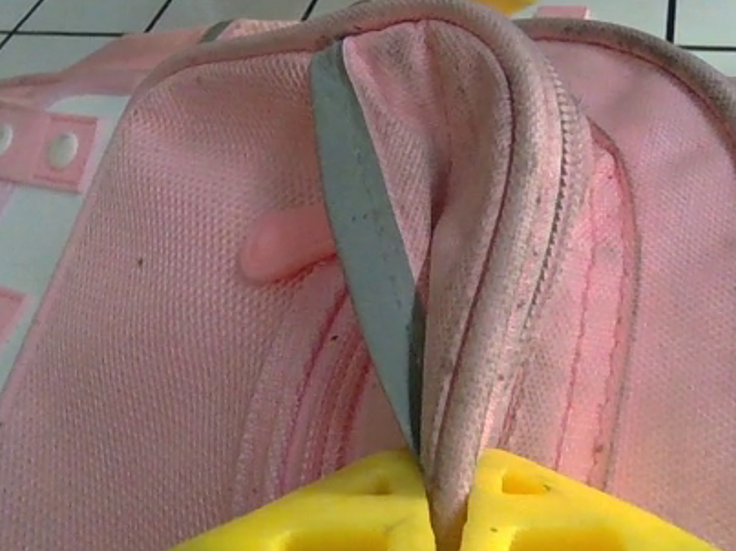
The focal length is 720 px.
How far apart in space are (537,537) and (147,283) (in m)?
0.10

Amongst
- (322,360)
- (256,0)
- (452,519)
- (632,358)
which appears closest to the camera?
(452,519)

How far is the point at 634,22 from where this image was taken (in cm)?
34.7

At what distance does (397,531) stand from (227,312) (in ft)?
0.24

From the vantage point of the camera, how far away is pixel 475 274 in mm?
89

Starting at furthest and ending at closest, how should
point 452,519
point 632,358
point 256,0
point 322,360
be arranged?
point 256,0 → point 322,360 → point 632,358 → point 452,519

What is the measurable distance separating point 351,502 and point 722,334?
0.06 m

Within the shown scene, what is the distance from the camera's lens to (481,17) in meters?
0.11

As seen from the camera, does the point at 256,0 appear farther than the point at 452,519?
Yes

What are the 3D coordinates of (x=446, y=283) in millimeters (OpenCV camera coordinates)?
(10, 1, 92)

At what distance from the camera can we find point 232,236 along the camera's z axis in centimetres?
14.1

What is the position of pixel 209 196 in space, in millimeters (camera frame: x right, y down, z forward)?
(-31, -16, 146)

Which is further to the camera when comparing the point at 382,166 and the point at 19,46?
the point at 19,46

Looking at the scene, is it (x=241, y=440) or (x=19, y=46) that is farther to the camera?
(x=19, y=46)

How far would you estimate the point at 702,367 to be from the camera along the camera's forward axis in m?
0.10

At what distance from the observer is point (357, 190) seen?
0.350 ft

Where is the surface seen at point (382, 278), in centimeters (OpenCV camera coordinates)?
(0.2, 0.0, 9.9)

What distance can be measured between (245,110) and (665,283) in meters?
0.09

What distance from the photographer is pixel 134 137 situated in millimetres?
158

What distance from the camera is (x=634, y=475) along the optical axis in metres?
0.09

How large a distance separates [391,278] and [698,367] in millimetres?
43

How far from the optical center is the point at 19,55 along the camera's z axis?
1.479 feet

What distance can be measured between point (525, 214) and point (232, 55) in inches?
3.26
